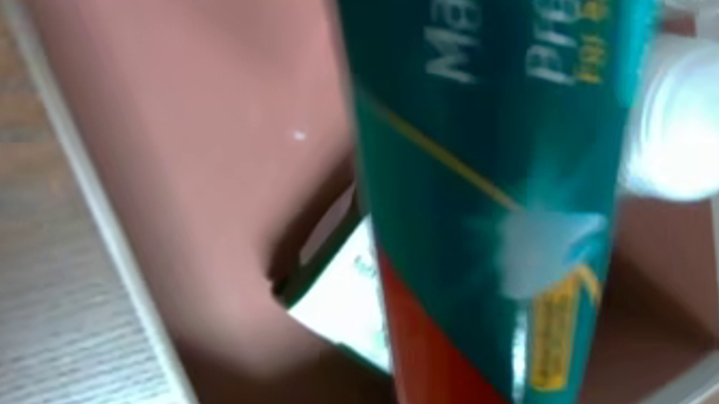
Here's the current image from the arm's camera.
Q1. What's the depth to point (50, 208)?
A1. 235 mm.

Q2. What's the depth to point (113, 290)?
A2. 247 mm.

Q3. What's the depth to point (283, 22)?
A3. 251 mm.

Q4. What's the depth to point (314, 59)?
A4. 257 mm.

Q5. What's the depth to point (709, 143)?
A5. 164 mm.

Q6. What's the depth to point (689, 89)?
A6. 162 mm.

